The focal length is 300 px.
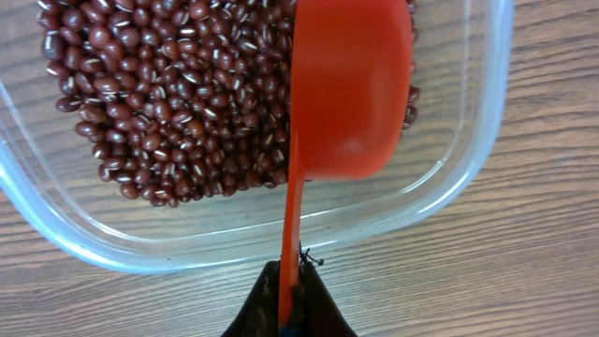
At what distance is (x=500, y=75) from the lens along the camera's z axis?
0.164 meters

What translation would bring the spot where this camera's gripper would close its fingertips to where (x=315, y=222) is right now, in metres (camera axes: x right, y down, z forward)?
(0.012, 0.000, 0.099)

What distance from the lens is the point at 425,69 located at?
0.161 metres

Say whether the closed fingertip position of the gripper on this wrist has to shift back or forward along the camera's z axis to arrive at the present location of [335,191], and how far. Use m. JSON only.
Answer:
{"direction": "forward", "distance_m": 0.091}

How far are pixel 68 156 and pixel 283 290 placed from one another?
0.516ft

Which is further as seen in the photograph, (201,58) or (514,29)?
(514,29)

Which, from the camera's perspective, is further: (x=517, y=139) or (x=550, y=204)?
(x=550, y=204)

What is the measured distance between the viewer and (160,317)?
0.216 meters

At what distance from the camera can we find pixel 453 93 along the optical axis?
0.167m

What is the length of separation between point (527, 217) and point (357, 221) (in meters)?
0.118

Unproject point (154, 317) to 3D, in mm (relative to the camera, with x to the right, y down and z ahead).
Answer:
(-102, 108, 216)

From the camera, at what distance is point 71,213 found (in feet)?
0.583

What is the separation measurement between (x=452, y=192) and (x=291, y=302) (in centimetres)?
15.8

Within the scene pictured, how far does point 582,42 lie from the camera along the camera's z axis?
16.1 centimetres

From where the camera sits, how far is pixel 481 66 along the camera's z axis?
162 mm

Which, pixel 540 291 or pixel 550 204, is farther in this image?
pixel 540 291

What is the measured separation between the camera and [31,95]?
0.151 m

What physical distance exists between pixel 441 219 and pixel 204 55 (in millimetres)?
173

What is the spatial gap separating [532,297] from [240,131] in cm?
26.1

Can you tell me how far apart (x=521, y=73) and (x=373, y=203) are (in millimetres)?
109

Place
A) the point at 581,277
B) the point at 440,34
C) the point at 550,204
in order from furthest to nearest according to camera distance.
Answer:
the point at 581,277, the point at 550,204, the point at 440,34

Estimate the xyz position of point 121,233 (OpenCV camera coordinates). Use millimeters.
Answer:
(-109, 41, 186)

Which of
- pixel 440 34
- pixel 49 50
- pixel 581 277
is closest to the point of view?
pixel 49 50

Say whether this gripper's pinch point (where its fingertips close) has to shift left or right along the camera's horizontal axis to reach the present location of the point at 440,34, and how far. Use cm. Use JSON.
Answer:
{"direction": "right", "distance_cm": 7.3}

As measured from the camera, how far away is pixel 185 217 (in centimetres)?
18.5

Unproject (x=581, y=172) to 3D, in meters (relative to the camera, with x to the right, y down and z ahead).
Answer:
(0.183, 0.004, 0.193)

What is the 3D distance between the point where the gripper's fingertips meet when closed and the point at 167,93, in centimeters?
9.2
